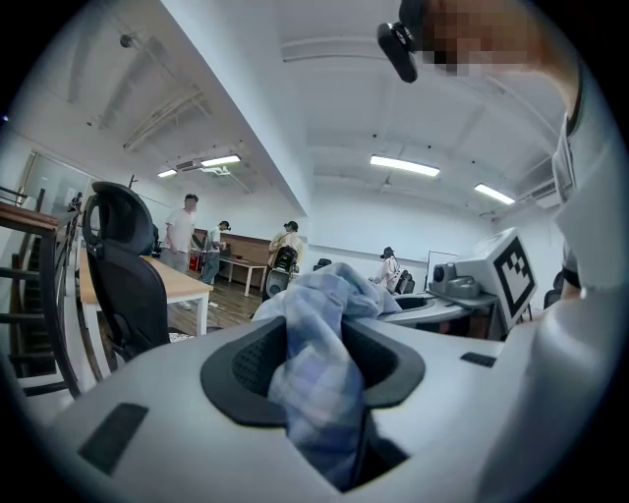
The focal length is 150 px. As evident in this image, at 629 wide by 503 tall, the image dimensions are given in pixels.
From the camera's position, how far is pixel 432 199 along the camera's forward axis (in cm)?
302.2

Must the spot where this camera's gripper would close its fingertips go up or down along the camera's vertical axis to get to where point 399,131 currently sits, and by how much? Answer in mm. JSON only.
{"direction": "up", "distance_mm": 1965}

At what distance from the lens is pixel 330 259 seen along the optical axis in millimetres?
3340

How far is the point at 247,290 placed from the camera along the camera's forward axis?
291.4 cm

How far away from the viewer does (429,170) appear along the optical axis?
182.3 cm

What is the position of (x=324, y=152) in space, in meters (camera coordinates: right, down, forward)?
(0.243, -1.882, 2.635)

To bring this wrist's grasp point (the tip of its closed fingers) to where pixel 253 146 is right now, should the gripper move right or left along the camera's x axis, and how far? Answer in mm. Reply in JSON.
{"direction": "left", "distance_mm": 607}

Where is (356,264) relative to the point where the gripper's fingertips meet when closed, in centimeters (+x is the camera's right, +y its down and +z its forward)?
(97.7, 33.3, 313.7)

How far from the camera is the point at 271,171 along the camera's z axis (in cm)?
170.1

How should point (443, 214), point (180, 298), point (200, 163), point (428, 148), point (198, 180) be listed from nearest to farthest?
point (180, 298)
point (428, 148)
point (200, 163)
point (443, 214)
point (198, 180)

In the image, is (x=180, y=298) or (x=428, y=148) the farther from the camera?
(x=428, y=148)

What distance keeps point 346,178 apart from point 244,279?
351.5 centimetres

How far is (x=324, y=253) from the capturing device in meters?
3.374

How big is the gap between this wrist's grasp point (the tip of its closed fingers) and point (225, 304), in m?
2.748

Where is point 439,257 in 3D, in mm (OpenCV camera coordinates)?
(2843, 230, 2712)

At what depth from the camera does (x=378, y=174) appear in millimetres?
2884

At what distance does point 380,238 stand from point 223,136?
4.065m

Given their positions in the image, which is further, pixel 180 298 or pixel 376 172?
pixel 376 172

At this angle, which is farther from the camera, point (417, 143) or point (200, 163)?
point (200, 163)

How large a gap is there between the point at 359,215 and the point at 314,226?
1.083 metres

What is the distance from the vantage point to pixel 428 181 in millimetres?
2687

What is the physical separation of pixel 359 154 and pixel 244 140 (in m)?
2.165

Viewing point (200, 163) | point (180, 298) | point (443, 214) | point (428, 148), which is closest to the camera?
point (180, 298)

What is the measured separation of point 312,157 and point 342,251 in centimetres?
216.4

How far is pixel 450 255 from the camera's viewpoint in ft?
8.730

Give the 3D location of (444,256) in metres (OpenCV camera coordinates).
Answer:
(2.980, 0.209, 2.688)

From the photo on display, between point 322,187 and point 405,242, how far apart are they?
2365mm
